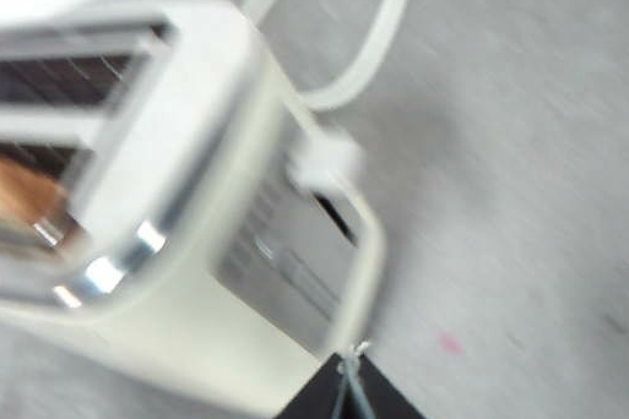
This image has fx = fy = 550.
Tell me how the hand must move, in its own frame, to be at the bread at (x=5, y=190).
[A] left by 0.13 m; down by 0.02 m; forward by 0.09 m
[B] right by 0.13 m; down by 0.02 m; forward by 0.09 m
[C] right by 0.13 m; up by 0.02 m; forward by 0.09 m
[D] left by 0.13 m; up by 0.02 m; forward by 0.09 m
D
